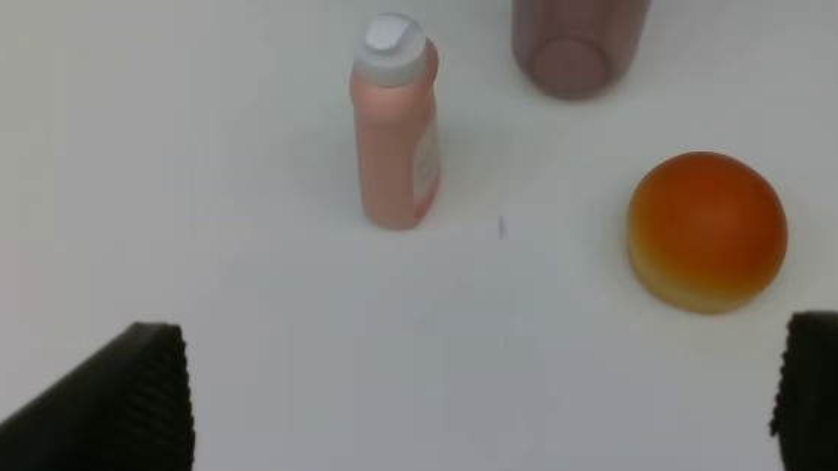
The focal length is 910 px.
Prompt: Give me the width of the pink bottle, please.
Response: 1.4 inches

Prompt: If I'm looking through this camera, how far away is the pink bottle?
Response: 13.9 inches

